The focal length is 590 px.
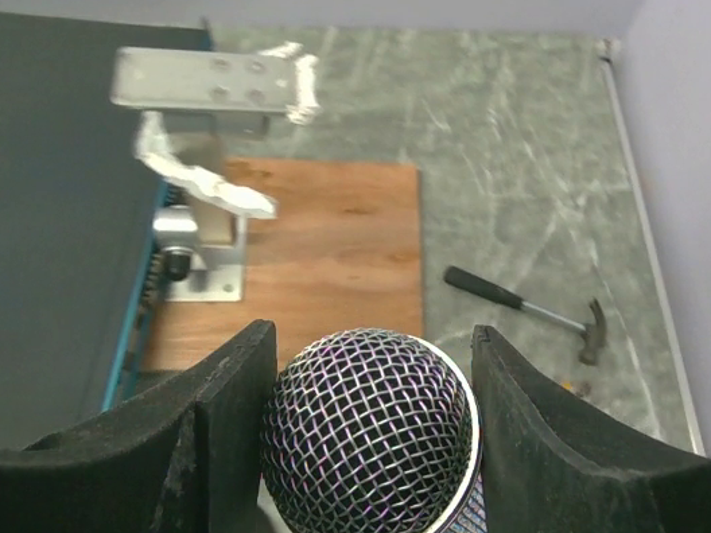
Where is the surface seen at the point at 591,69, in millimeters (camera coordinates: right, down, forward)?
(290, -242, 692)

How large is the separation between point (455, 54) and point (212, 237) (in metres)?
0.383

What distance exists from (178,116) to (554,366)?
0.404m

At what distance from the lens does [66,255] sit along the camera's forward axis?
1.699 ft

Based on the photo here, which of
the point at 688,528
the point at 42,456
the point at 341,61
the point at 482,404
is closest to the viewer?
the point at 688,528

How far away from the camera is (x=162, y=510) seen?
7.9 cm

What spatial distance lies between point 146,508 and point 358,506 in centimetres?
5.1

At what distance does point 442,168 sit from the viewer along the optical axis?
0.631m

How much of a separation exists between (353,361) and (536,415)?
48mm

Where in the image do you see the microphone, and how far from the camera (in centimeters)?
[370, 443], 11.5 centimeters

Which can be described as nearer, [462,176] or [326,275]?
[326,275]

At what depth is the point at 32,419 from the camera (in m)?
0.465

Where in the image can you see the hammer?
(523, 299)

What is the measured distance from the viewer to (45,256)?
0.517 metres

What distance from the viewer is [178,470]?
0.085 metres

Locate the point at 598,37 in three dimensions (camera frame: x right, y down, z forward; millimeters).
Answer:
(308, -290, 713)

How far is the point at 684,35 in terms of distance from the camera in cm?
58.3

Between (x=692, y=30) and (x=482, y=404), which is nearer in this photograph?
(x=482, y=404)

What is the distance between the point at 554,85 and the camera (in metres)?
0.680
